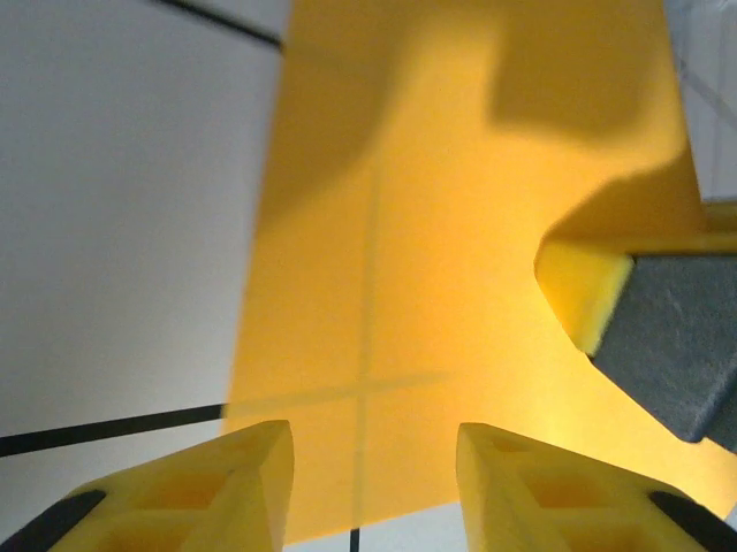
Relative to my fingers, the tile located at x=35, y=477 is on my left.
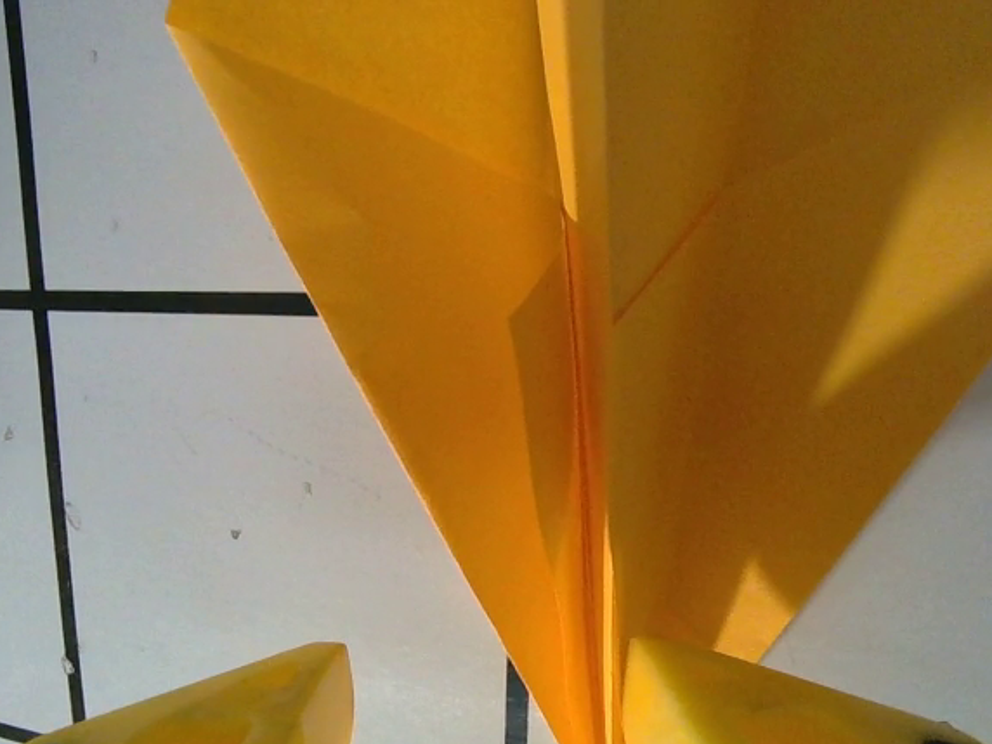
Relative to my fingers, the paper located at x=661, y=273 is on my right.
